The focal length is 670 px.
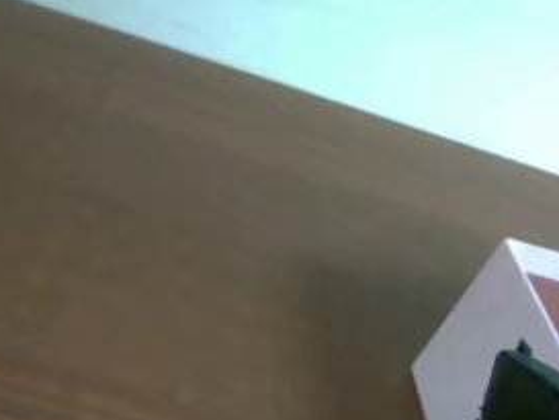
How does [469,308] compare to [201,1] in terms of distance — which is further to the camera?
[201,1]

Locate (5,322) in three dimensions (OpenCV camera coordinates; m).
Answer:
(-0.125, 0.052, 0.293)

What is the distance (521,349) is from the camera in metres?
0.292

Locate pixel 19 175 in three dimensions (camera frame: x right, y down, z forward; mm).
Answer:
(-155, -20, 378)

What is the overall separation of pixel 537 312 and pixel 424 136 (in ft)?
1.190

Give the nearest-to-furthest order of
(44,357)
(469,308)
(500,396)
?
1. (500,396)
2. (44,357)
3. (469,308)

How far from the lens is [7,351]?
0.282 metres

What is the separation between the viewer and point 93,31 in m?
0.573

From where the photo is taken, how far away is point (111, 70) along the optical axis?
0.527 meters

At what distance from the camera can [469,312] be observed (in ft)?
1.099

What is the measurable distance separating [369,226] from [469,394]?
173mm

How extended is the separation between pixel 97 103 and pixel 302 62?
213 mm

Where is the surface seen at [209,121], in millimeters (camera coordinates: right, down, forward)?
(-55, -69, 514)

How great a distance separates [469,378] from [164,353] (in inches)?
5.45

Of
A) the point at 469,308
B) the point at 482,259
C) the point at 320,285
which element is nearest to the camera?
the point at 469,308

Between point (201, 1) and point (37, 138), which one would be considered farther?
point (201, 1)

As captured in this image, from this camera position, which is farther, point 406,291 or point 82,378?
point 406,291

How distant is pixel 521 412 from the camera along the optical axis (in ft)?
0.311

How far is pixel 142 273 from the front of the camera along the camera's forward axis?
35.4 cm

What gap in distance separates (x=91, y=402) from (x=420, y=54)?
44.3 centimetres

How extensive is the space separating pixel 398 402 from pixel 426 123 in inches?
13.75

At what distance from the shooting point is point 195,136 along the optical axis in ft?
1.602

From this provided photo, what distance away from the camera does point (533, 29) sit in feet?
1.940
